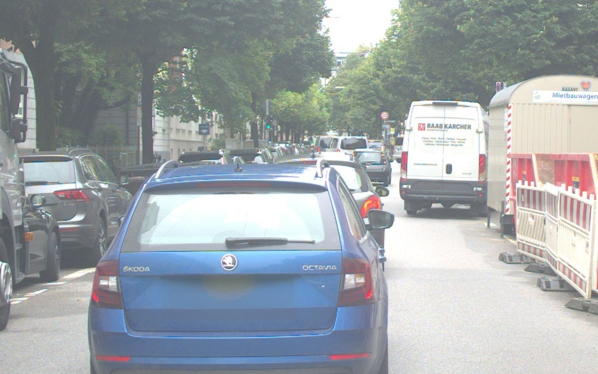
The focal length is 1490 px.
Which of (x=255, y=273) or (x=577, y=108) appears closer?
(x=255, y=273)

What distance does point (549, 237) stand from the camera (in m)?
19.6

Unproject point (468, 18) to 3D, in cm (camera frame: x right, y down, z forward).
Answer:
(457, -453, 4019)

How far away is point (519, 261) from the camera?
20508mm

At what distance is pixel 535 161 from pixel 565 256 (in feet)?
19.9

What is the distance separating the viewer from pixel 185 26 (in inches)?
1405

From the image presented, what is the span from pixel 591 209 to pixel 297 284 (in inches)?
303

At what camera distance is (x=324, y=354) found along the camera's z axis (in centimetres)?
780

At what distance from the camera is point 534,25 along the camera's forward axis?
3786 cm

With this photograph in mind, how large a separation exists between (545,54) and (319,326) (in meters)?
31.0

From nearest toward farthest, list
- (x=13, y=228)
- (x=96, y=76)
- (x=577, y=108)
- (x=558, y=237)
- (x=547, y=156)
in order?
(x=13, y=228) → (x=558, y=237) → (x=547, y=156) → (x=577, y=108) → (x=96, y=76)

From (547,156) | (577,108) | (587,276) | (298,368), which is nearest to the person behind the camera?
(298,368)

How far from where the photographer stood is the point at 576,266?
1622 centimetres

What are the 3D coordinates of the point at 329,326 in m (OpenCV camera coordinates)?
(0.16, 0.73, 7.86)

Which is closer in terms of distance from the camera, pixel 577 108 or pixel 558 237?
pixel 558 237

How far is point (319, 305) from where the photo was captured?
7891 millimetres

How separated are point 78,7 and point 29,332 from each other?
16.9 meters

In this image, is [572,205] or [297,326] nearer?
[297,326]

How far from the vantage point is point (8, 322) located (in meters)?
12.9

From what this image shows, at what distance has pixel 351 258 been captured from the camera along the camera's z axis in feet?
25.8

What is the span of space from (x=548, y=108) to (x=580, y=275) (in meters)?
11.6

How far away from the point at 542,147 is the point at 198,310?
1891 centimetres

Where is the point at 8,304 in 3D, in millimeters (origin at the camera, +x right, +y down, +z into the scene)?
(-2520, 1005, 13005)
